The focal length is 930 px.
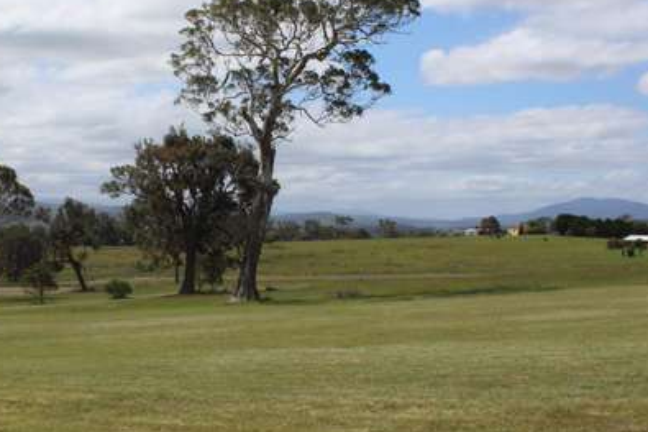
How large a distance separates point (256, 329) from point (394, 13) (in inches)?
1081

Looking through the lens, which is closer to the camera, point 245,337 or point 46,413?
point 46,413

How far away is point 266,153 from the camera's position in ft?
175

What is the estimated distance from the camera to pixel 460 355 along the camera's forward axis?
64.6 feet

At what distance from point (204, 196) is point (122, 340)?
130ft

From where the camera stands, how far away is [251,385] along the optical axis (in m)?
16.4

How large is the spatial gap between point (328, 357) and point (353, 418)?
7.87 m

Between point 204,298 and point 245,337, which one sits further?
point 204,298

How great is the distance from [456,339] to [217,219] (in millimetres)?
45766

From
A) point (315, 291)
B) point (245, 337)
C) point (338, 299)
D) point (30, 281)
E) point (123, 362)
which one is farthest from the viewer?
point (30, 281)

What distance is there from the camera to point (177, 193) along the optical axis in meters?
66.6

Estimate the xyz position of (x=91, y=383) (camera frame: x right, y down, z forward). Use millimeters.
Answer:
(-4388, 3154, 17197)

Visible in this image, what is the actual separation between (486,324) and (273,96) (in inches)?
1114

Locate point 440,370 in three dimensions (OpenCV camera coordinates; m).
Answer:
(2.15, 2.87, 17.48)

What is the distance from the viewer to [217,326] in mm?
32911

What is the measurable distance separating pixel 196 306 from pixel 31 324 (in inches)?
490

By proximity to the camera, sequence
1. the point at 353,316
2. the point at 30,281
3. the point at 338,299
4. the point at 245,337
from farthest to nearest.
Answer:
the point at 30,281, the point at 338,299, the point at 353,316, the point at 245,337

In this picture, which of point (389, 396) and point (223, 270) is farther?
point (223, 270)

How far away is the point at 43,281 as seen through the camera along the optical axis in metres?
75.3

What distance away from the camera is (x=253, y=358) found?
20883 millimetres

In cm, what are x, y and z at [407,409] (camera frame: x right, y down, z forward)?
(118, 276, 1336)

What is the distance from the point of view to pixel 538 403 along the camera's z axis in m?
13.5

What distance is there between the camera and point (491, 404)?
1352 centimetres
